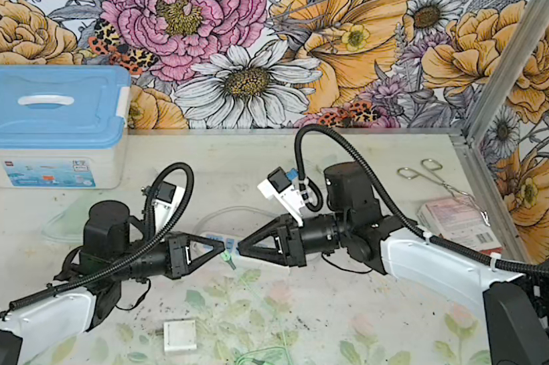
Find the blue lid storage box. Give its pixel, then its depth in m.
(28, 144), 0.991 m
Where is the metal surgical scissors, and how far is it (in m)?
(428, 166), 1.175 m
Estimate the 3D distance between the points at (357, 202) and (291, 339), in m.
0.31
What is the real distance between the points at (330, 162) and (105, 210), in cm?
64.1
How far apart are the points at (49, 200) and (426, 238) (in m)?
0.79
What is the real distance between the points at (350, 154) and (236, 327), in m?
0.44
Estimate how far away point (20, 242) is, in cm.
104.1
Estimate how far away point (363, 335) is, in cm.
91.3
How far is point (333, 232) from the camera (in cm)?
76.6
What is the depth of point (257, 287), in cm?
98.0
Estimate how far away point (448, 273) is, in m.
0.57
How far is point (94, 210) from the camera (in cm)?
71.0
